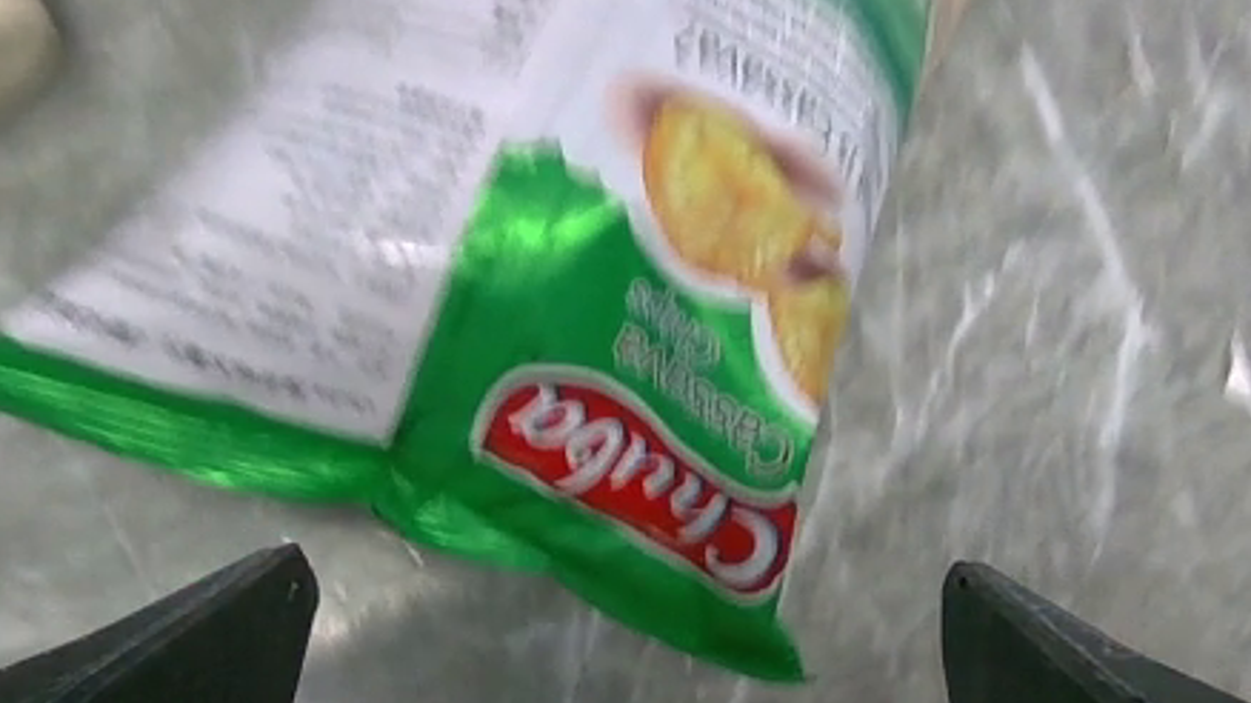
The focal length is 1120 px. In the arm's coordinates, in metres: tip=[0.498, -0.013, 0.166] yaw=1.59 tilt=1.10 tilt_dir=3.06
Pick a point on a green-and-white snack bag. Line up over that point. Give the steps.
Green-and-white snack bag: at (615, 155)
Going straight down, the gripper lands at: (527, 632)
Error right in the picture ~ 0.005 m
Error up in the picture ~ 0.083 m
Picture right, in the arm's axes = (cos(yaw), sin(yaw)) = (cos(1.59), sin(1.59)) = (-0.019, 1.000)
Picture up, in the arm's axes = (-sin(yaw), cos(yaw)) = (-1.000, -0.019)
Move = error right * picture right + error up * picture up = 0.005 * (-0.019, 1.000) + 0.083 * (-1.000, -0.019) = (-0.083, 0.003) m
New position = tip + move = (0.498, -0.013) + (-0.083, 0.003) = (0.415, -0.010) m
Distance to move = sqrt((-0.083)**2 + 0.003**2) = 0.083 m
Already lined up (within 0.02 m)? 0.083 >= 0.02, so no
